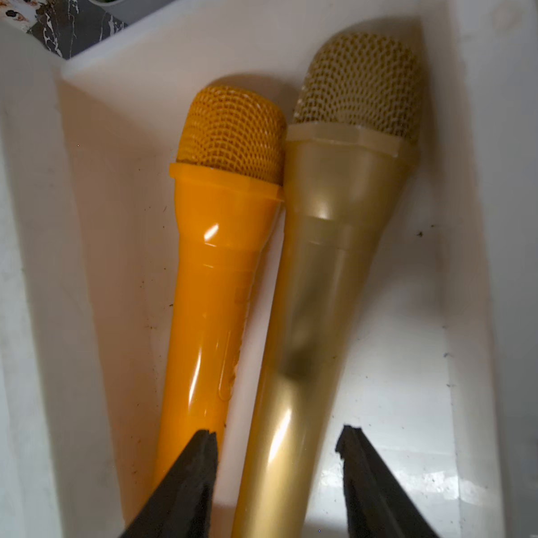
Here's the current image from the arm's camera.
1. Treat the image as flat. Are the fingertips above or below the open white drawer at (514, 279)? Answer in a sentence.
In the image, the fingertips are below the open white drawer at (514, 279).
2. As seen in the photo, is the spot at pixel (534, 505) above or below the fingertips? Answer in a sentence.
In the photo, the spot at pixel (534, 505) is below the fingertips.
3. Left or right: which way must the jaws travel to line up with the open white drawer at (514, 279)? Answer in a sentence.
Aligning the TCP with the open white drawer at (514, 279) requires a shift to the right.
